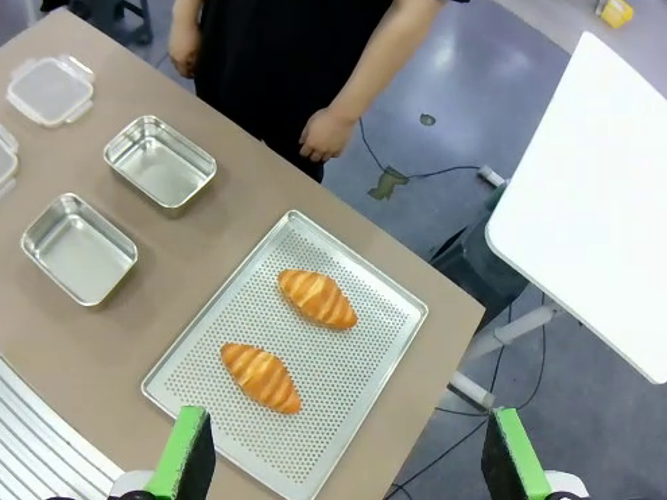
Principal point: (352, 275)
**Relative to the camera, where is the croissant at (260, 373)? Axes are x right, y down, z forward; units are centimeters.**
[-13.4, 14.5, 69.2]

